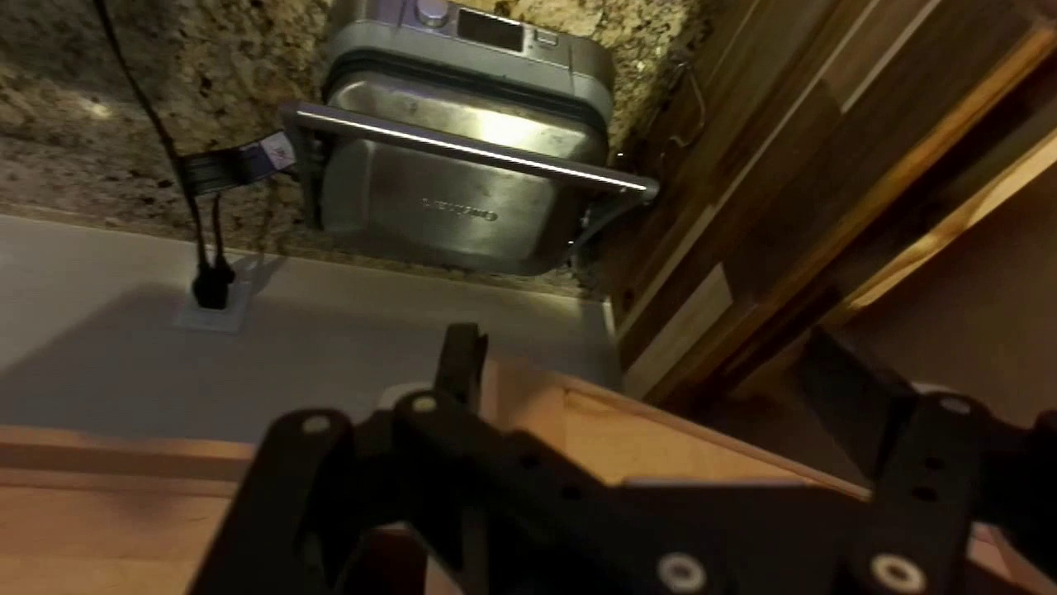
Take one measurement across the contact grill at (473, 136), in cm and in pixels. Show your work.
Actual span ≈ 30.1 cm
Opposite edges: (284, 110), (608, 156)
Span in pixels = √((608 - 284)² + (156 - 110)²) = 327 px
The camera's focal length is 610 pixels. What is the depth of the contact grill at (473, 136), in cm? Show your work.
Depth = focal length · actual span / span in pixels = 610 · 30.1 / 327 = 56.1 cm
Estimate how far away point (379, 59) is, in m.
0.562
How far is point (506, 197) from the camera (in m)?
0.593
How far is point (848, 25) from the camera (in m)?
0.427
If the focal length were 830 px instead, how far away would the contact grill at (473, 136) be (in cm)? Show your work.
Depth = focal length · actual span / span in pixels = 830 · 30.1 / 327 = 76.4 cm
